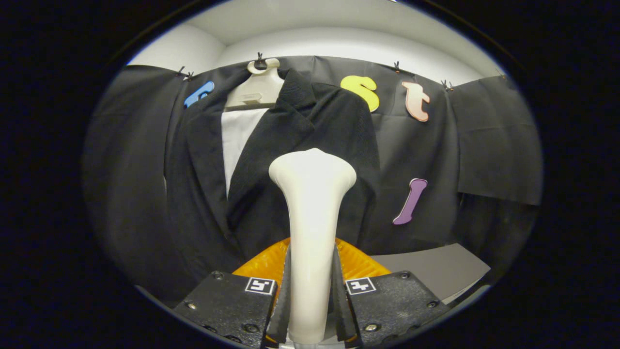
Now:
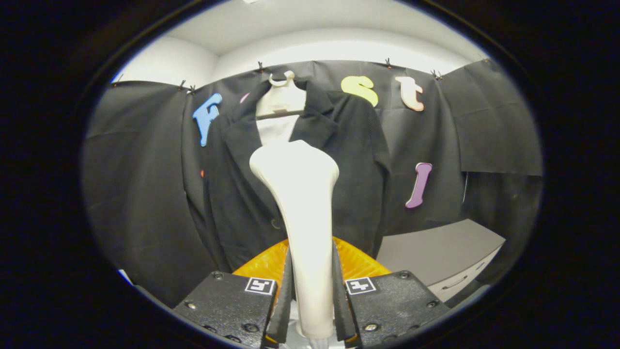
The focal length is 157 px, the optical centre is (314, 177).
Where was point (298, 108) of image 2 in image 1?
[270, 100]
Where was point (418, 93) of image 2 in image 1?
[425, 102]
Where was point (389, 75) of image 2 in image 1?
[395, 79]
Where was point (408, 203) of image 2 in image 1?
[395, 220]
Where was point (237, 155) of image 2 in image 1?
[193, 151]
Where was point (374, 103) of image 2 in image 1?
[373, 107]
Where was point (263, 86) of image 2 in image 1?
[242, 73]
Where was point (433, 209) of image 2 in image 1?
[421, 227]
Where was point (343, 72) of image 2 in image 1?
[346, 71]
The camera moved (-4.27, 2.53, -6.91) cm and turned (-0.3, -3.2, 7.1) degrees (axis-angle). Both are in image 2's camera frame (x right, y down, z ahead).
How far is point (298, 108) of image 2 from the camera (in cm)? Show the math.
In image 1: (270, 100)
Lens distortion: too large to triangulate
Depth ≈ 29.8 cm
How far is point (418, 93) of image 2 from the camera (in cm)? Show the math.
In image 1: (425, 102)
Lens distortion: too large to triangulate
Depth ≈ 62.6 cm
